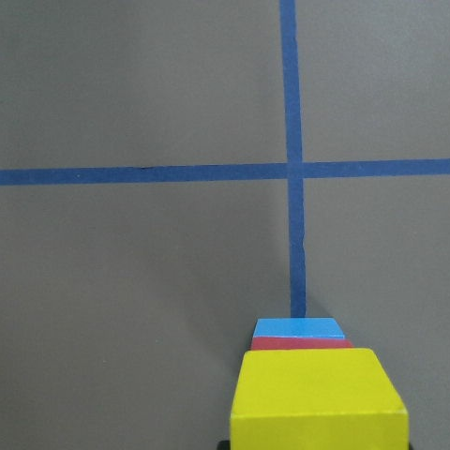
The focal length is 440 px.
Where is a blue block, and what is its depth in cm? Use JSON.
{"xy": [322, 328], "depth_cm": 24.6}
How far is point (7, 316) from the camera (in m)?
0.272
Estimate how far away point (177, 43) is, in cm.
27.5
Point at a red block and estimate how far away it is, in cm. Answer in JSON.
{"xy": [259, 342], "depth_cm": 22.5}
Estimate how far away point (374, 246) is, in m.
0.275
